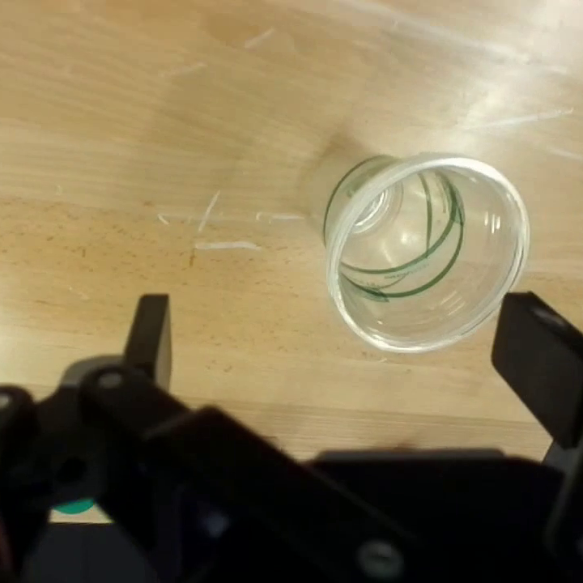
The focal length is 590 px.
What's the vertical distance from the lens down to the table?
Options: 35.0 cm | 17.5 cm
35.0 cm
